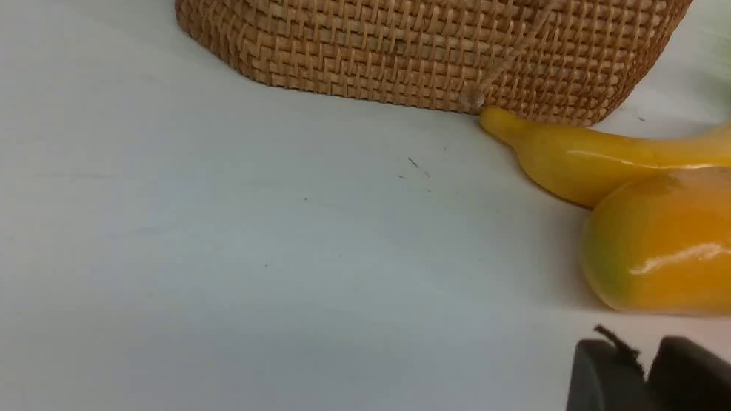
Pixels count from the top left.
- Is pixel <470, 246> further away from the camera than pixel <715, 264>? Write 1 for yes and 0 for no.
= 1
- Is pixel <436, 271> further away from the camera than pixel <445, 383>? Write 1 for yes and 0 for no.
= 1
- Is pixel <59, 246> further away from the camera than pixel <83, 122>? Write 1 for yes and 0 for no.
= 0
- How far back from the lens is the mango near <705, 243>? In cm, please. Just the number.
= 24.3
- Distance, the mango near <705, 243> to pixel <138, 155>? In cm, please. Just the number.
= 21.7
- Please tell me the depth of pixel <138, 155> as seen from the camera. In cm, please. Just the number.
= 26.7
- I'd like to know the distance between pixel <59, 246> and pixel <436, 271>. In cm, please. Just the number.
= 13.9
